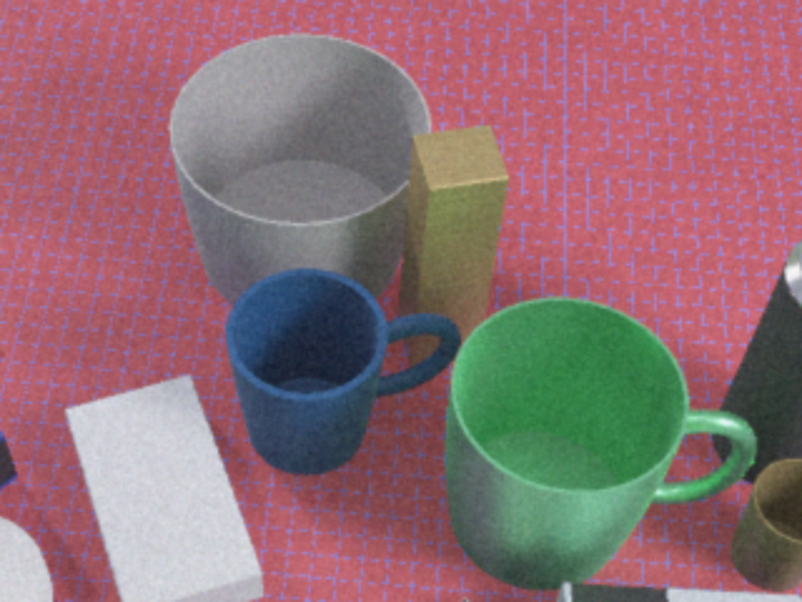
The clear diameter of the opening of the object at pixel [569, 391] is 0.093 m.
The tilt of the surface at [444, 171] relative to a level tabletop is 1 degree.
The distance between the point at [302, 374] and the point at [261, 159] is 0.138 m.
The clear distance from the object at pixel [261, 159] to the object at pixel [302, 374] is 0.015 m.
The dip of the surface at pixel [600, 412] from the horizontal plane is 84 degrees.
